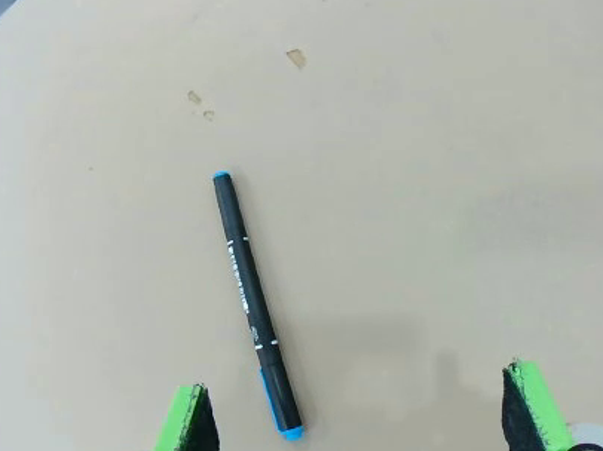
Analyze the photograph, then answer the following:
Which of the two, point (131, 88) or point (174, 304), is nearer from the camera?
point (174, 304)

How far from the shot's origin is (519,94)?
9.41 inches

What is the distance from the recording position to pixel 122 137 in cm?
28.3

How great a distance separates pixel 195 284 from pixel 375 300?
0.088 meters

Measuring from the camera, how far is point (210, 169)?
0.879 ft

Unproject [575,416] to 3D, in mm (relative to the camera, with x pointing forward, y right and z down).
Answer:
(213, 125, 87)

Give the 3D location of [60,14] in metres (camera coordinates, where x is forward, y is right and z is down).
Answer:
(0.308, -0.158, -0.137)

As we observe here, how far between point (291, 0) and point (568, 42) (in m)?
0.145

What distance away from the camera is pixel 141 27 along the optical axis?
29.1cm

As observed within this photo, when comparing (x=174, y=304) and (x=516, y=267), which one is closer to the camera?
(x=516, y=267)

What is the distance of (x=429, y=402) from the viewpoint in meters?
0.230

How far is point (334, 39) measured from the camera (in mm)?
263

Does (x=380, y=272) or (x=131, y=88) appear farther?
(x=131, y=88)

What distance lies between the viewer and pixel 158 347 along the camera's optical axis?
0.262 meters

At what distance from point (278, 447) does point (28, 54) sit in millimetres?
283

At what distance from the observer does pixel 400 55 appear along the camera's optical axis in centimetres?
25.4

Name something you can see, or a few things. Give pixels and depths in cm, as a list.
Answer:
- blue-capped black marker [256, 300]: 24.5 cm

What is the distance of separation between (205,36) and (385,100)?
0.348ft
